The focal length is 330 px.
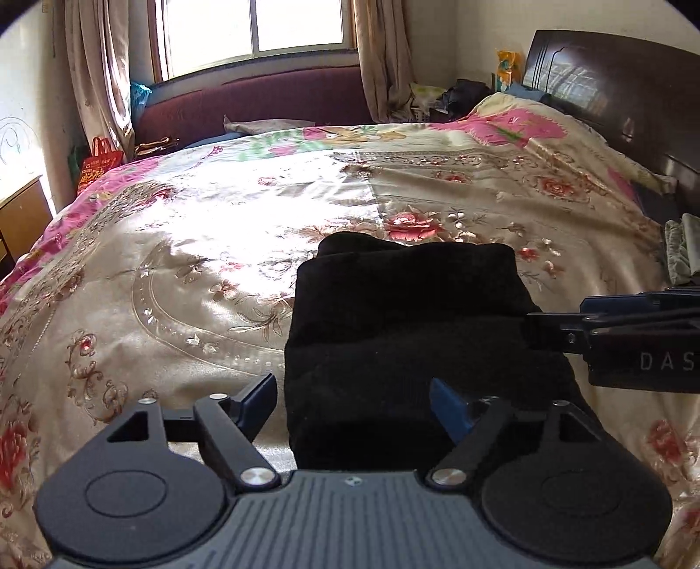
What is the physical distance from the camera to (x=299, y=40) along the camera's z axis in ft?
5.615

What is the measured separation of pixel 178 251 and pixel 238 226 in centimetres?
10.5

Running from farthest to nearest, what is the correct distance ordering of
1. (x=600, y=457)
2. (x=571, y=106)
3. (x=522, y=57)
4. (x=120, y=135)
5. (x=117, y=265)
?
(x=120, y=135)
(x=522, y=57)
(x=571, y=106)
(x=117, y=265)
(x=600, y=457)

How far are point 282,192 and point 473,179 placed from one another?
40.7 cm

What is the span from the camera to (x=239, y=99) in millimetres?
1696

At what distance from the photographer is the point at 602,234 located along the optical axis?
0.470 meters

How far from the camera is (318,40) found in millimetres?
1737

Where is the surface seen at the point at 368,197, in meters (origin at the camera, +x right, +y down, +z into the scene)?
(0.028, -0.189, 0.552)

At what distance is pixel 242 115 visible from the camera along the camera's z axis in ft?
5.744

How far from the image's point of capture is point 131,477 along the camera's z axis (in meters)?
0.050

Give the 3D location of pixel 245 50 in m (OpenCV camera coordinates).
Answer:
(-0.754, -1.788, 1.680)

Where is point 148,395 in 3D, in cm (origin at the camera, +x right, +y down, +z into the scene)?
(-18.1, 8.0, 24.1)

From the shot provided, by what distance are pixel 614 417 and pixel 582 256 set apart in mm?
285

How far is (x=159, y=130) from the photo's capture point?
1.652 meters

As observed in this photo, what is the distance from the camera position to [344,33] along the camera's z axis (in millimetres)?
1693

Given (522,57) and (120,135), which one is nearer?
(522,57)

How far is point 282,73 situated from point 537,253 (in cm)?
204.4

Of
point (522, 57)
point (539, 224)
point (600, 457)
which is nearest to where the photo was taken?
point (600, 457)

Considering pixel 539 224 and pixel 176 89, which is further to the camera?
pixel 176 89

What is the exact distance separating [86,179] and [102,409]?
7.275ft

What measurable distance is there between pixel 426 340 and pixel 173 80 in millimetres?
2435

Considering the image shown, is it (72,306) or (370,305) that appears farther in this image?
(72,306)

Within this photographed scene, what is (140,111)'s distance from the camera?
1.561 m
